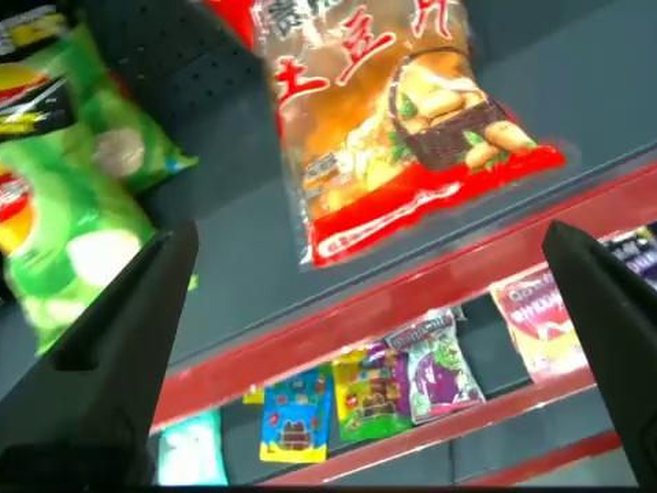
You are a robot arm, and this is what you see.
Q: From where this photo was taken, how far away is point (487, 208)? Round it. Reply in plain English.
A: The depth of point (487, 208) is 29 centimetres.
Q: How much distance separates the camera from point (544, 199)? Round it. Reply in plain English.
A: Looking through the camera, point (544, 199) is about 28 centimetres away.
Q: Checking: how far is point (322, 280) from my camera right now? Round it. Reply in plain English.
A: The depth of point (322, 280) is 32 centimetres.
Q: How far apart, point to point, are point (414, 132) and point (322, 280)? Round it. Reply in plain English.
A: Point (414, 132) and point (322, 280) sit about 12 centimetres from each other.
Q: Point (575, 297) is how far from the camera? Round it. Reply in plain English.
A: From where the picture was taken, point (575, 297) is about 11 centimetres away.
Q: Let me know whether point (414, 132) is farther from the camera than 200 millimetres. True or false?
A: True.
